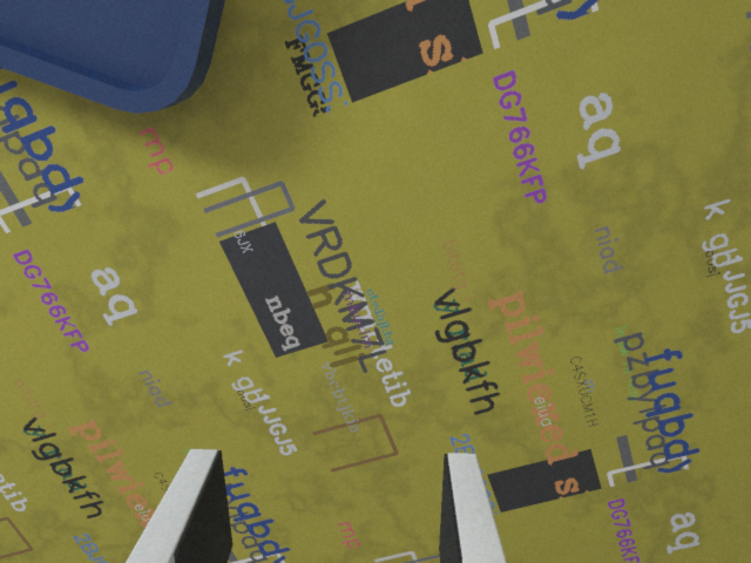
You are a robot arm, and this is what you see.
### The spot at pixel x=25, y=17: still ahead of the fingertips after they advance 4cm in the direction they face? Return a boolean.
True

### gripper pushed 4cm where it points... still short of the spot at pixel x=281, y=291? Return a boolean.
True

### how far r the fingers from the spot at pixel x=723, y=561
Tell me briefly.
About 20.3cm straight-line.

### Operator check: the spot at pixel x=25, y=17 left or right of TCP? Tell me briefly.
From what I can see, left.

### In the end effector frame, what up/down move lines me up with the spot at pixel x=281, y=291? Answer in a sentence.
It's 0.5cm up.

